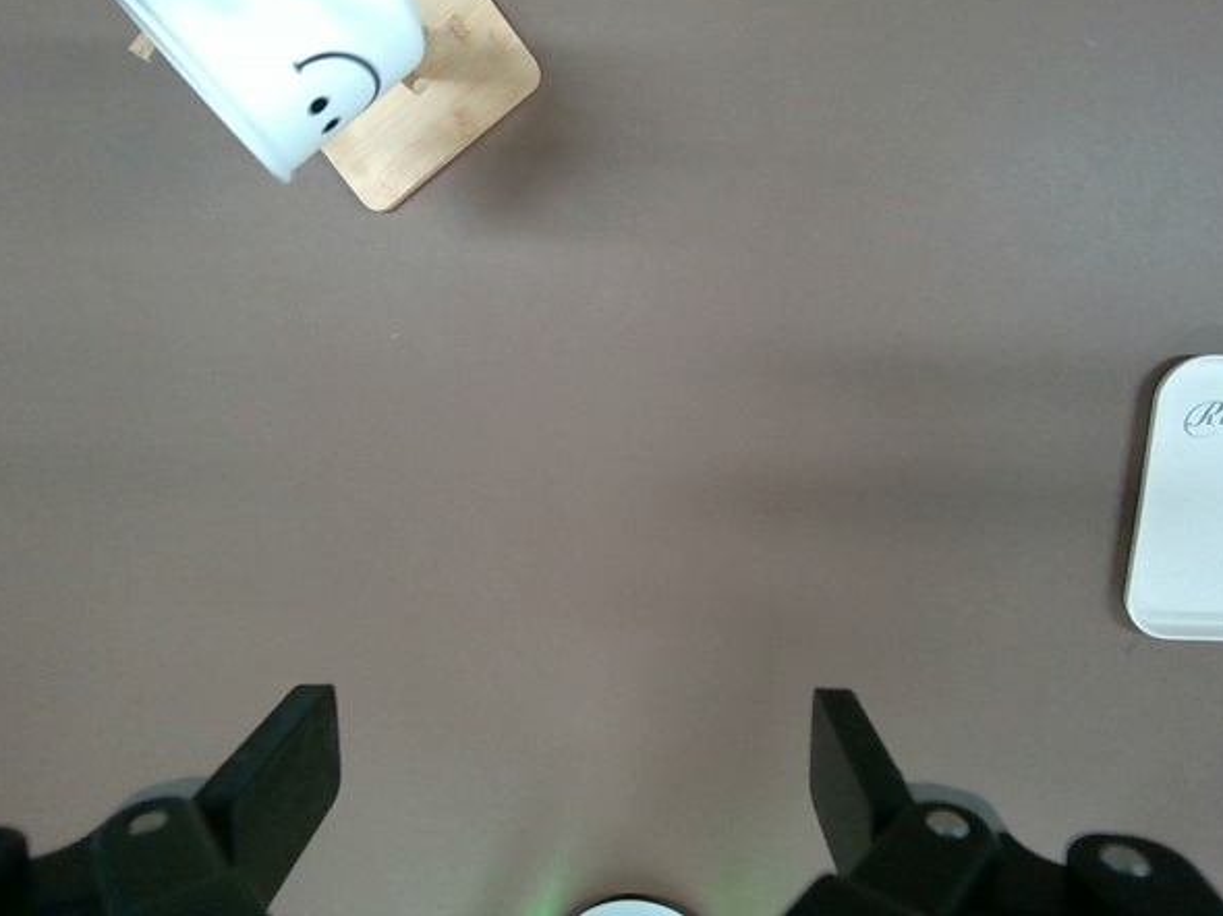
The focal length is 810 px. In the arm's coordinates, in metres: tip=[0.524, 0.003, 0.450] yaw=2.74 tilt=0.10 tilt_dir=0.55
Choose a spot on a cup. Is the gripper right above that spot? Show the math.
Cup: pixel (291, 56)
Going straight down, the gripper lands at: (648, 407)
Offset right in the image: about -0.122 m
Offset up in the image: about 0.178 m
Image right, in the arm's axes = (cos(yaw), sin(yaw)) = (cos(2.74), sin(2.74)) = (-0.920, 0.391)
Image up, in the arm's axes = (-sin(yaw), cos(yaw)) = (-0.391, -0.920)
Move = offset right * image right + offset up * image up = -0.122 * (-0.920, 0.391) + 0.178 * (-0.391, -0.920) = (0.043, -0.211) m
New position = tip + move = (0.524, 0.003) + (0.043, -0.211) = (0.567, -0.208) m
Length of the move = sqrt(0.043^2 + (-0.211)^2) = 0.215 m
Lined up (within 0.02 m)? 0.215 >= 0.02, so no
